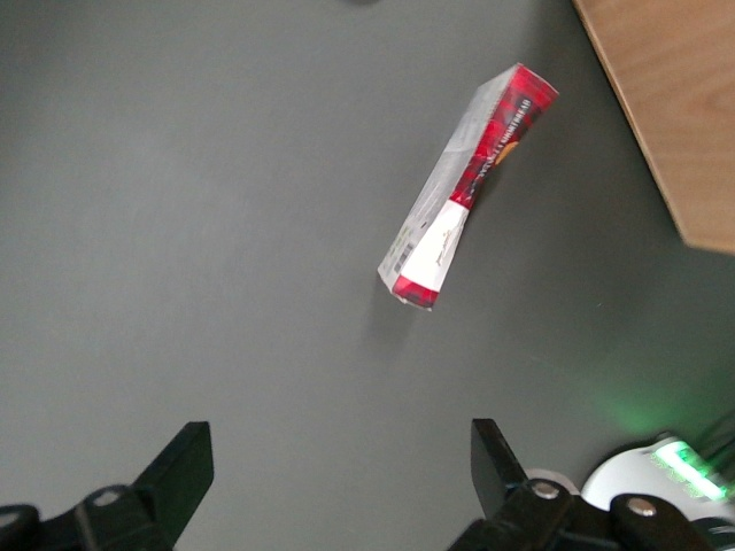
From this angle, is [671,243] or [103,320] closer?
[103,320]

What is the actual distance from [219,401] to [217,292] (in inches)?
4.80

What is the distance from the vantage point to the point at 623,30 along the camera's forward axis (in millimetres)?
393

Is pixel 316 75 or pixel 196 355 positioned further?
pixel 196 355

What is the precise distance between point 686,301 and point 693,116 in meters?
0.239

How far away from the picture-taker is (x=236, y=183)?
433mm

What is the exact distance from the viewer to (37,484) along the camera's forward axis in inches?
18.73

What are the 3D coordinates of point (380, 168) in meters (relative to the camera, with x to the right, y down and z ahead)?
(0.010, -0.114, 0.447)

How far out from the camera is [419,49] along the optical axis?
42.6cm

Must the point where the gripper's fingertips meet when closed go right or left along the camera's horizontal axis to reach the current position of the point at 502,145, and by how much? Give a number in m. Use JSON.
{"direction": "right", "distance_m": 0.116}

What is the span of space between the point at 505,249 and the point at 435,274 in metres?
0.148

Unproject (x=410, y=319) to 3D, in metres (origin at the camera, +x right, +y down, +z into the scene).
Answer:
(0.043, 0.042, 0.487)

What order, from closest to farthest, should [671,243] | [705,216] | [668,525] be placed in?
[668,525]
[705,216]
[671,243]

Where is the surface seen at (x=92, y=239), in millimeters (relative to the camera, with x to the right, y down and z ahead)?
(-269, -41, 427)

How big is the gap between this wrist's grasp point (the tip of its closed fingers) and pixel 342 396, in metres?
0.343

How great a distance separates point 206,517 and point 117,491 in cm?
47.9

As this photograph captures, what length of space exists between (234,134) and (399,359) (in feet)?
0.944

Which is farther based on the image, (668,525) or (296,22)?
(296,22)

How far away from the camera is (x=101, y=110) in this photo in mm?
404

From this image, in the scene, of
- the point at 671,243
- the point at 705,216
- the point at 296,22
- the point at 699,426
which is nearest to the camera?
the point at 296,22

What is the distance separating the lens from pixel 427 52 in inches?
16.81

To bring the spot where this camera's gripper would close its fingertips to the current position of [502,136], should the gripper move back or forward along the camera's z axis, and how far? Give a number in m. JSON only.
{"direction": "forward", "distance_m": 0.185}

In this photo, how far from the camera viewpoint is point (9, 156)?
40.3cm

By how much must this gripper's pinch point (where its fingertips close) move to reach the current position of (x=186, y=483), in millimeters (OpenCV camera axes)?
(-41, 7, -35)

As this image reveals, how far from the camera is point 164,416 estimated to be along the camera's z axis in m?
0.476

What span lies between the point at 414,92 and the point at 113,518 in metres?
0.424

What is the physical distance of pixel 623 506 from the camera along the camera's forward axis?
0.096 m
